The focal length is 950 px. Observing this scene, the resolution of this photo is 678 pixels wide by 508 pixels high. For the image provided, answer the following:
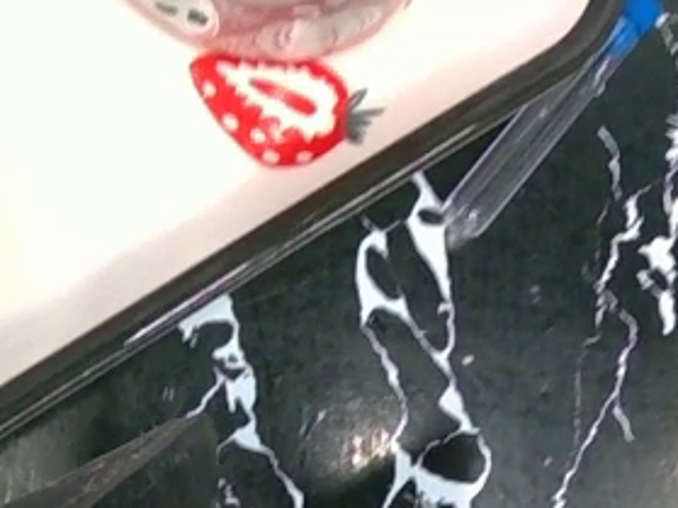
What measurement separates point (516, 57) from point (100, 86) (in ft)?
0.329

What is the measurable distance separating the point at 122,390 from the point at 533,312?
0.102 meters

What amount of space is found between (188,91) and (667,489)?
15.8 cm

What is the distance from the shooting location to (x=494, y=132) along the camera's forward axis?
250mm

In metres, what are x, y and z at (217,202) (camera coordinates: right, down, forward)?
(-0.027, -0.011, 0.230)

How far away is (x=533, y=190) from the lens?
251 millimetres

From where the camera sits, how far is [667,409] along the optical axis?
0.245 metres

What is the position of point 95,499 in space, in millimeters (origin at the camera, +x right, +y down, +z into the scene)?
(-27, 28, 110)

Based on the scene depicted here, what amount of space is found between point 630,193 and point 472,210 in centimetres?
4.8

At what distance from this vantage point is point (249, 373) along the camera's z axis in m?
0.229

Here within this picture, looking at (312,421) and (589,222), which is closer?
(312,421)

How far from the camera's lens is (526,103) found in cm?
24.7

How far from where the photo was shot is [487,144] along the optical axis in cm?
24.9

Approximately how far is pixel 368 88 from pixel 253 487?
0.330ft

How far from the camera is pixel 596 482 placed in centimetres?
23.8

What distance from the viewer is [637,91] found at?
0.857ft

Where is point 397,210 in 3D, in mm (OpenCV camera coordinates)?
(15, -11, 243)

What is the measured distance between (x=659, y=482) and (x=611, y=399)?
2.6 cm

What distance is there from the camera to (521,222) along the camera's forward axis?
0.248 meters

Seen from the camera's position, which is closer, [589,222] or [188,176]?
[188,176]
